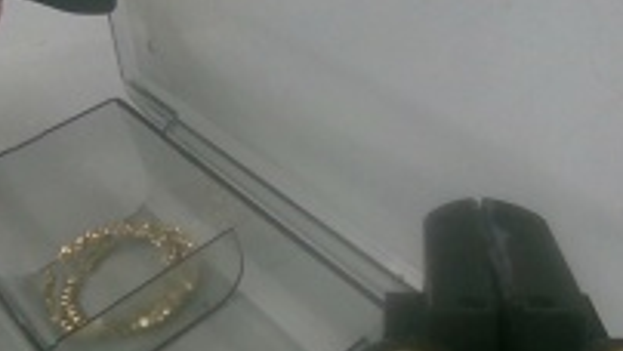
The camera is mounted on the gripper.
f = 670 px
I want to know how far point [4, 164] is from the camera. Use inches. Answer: The distance between the lens and point [4, 164] is 8.5 inches.
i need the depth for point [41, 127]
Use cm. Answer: From where the picture was taken, point [41, 127] is about 30.8 centimeters away.
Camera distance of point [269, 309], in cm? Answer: The distance from the camera to point [269, 309] is 20.7 centimeters.
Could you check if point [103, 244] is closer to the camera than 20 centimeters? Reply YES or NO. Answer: NO
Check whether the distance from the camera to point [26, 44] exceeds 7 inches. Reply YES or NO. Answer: YES
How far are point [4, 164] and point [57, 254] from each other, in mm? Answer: Straight-line distance, point [4, 164] to point [57, 254]: 43 millimeters.
